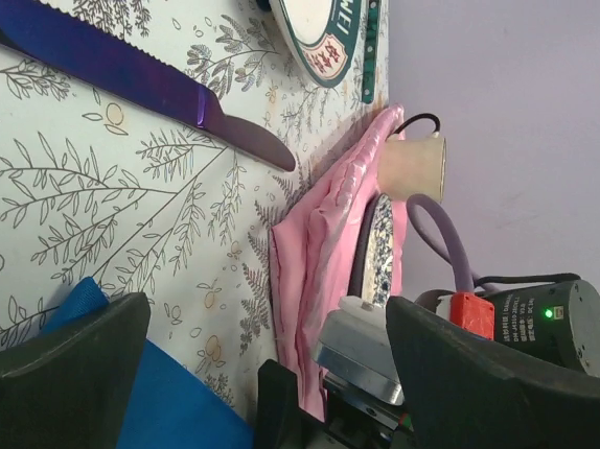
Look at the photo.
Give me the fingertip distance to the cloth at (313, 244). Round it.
12 centimeters
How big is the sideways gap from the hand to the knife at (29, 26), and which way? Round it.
6 centimeters left
